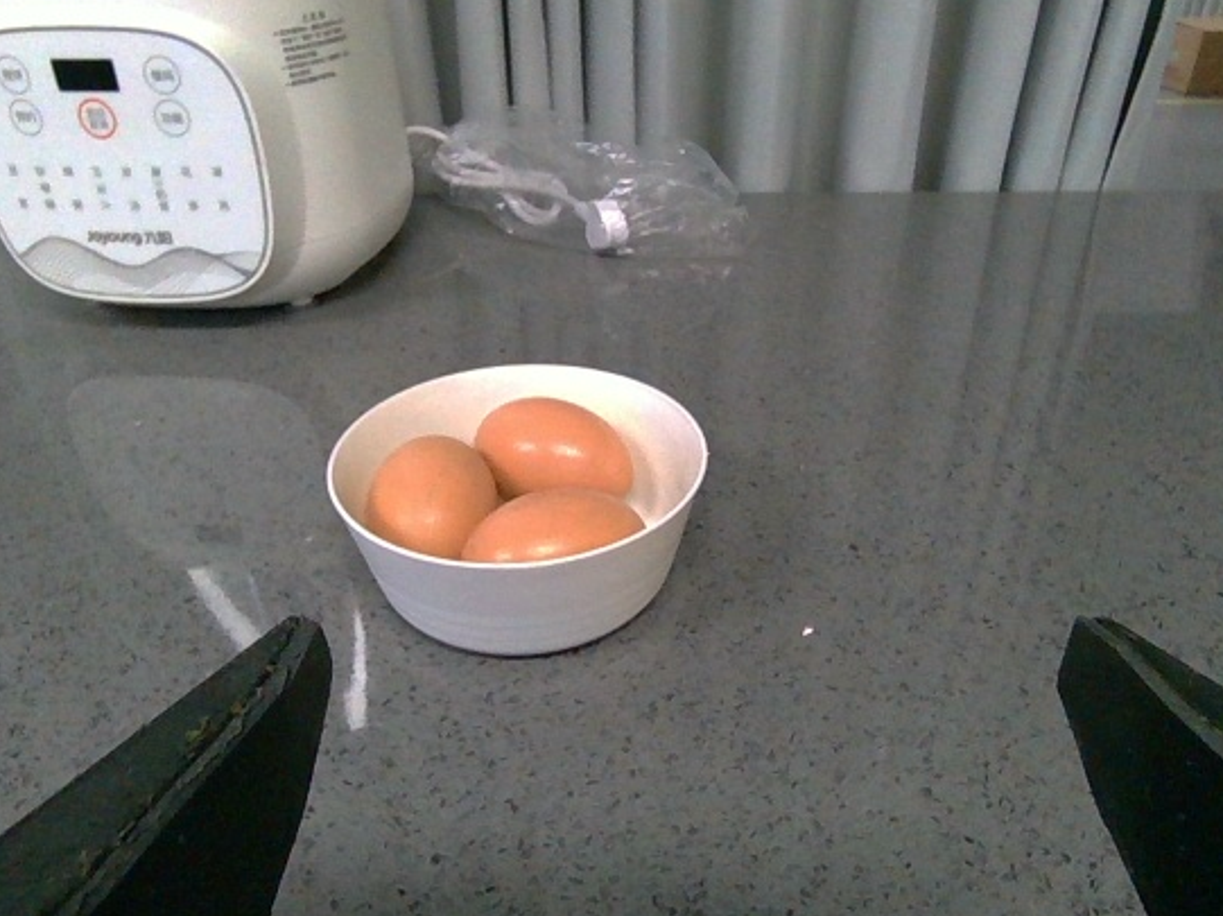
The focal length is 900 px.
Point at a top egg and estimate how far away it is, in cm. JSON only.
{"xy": [541, 442], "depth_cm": 30.1}
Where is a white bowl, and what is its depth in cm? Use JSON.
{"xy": [521, 609], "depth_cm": 24.9}
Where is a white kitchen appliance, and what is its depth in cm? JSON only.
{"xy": [179, 107], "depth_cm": 41.1}
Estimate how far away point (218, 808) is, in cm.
7.8
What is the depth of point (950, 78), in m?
0.691
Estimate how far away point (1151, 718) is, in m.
0.084
